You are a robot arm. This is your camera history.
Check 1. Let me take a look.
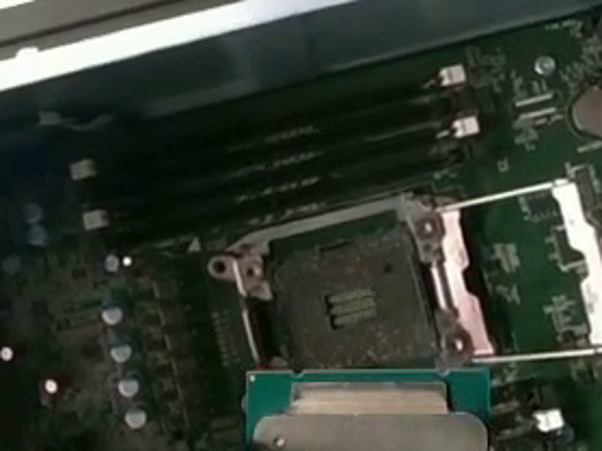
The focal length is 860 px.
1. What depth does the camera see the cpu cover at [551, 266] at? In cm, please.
The estimated depth of the cpu cover at [551, 266] from the camera is 34.0 cm.
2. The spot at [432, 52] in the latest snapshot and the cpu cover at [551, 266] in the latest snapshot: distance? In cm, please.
The direct distance between the spot at [432, 52] in the latest snapshot and the cpu cover at [551, 266] in the latest snapshot works out to 9.7 cm.
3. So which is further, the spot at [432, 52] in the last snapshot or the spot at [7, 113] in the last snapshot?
Comparing the spot at [432, 52] in the last snapshot with the spot at [7, 113] in the last snapshot, the object at greater depth is the spot at [432, 52] in the last snapshot.
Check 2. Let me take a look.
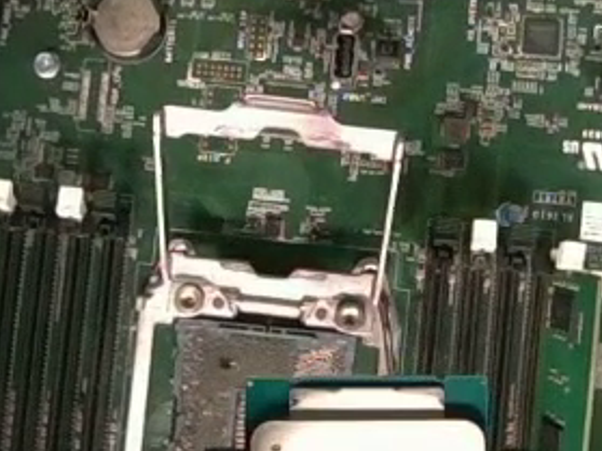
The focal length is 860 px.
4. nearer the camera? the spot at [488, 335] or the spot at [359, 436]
In the depth comparison of the spot at [488, 335] and the spot at [359, 436], the closer one is the spot at [359, 436].
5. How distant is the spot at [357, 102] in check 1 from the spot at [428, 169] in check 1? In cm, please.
Measured point to point, the spot at [428, 169] in check 1 and the spot at [357, 102] in check 1 are 3.9 cm apart.
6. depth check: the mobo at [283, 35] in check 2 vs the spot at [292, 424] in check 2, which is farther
Of the mobo at [283, 35] in check 2 and the spot at [292, 424] in check 2, the one with the larger depth is the mobo at [283, 35] in check 2.
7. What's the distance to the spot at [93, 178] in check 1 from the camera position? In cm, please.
Relative to the camera, the spot at [93, 178] in check 1 sits at a depth of 33.9 cm.
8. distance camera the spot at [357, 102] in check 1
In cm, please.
The spot at [357, 102] in check 1 sits 34.0 cm from the camera.
